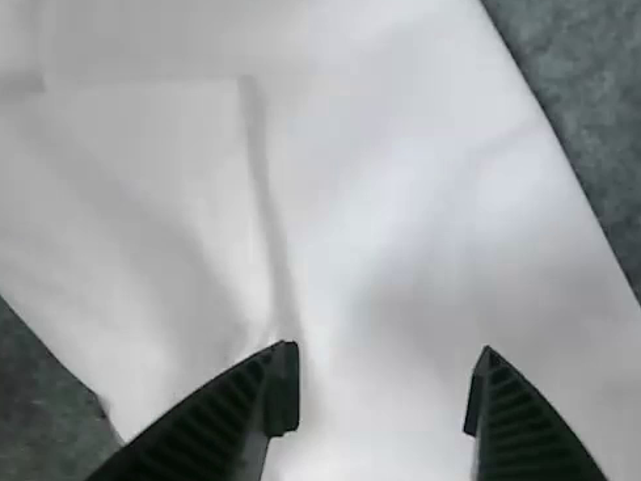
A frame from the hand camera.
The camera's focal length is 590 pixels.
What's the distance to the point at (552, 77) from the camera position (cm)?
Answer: 14.8 cm.
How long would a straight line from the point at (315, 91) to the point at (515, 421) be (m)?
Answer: 0.091 m.
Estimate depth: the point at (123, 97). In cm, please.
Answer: 15.0 cm.
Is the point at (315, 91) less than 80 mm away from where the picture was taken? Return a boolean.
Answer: False
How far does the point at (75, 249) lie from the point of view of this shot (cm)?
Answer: 16.3 cm.
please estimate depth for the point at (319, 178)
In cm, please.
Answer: 15.7 cm.
